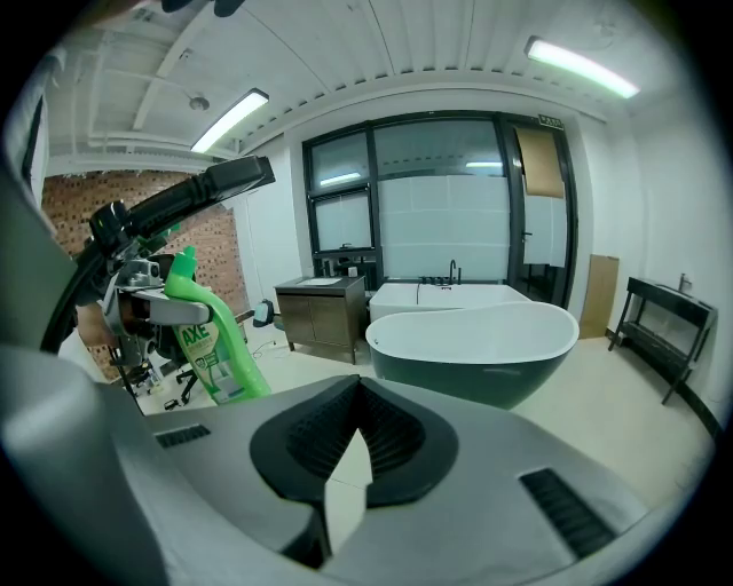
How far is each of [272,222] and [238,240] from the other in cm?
90.2

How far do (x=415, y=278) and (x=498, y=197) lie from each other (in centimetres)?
134.3

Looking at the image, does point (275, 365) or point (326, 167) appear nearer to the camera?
point (275, 365)

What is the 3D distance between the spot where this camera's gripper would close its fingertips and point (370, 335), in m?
0.967

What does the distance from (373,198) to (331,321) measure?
4.727ft

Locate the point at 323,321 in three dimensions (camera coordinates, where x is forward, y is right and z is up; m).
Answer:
(1.440, -0.341, -0.237)

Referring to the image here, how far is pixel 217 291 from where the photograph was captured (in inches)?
85.71

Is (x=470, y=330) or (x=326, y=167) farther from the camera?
(x=326, y=167)

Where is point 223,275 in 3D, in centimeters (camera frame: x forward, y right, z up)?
(227.8, -218.9, 28.3)

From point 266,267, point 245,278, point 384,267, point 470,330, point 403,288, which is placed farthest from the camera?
point 245,278

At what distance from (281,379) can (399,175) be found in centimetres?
241.4

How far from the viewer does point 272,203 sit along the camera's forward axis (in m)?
1.988

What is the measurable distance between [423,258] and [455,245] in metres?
0.391

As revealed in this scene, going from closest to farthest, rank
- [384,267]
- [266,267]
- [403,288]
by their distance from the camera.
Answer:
[403,288], [384,267], [266,267]

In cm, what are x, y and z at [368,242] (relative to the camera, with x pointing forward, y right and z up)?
(205.4, 5.5, 62.3)

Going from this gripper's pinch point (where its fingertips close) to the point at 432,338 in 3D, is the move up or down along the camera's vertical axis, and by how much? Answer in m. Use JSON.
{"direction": "down", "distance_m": 0.279}

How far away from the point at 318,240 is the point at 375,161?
123.1 cm

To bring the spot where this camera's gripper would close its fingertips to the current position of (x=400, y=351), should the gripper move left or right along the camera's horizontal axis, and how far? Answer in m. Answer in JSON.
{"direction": "right", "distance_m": 0.275}

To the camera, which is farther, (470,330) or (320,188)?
(320,188)

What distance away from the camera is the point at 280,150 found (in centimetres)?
172.6

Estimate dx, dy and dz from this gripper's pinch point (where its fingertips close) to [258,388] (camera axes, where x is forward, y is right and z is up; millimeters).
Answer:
(84, -132, -73)

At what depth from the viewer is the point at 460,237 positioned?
1.729m

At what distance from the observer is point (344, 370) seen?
4.717ft

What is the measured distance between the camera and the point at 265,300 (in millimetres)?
2492

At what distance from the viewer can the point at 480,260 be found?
5.673 ft

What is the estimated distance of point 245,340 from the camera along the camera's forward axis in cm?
191.2

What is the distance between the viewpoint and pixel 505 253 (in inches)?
63.39
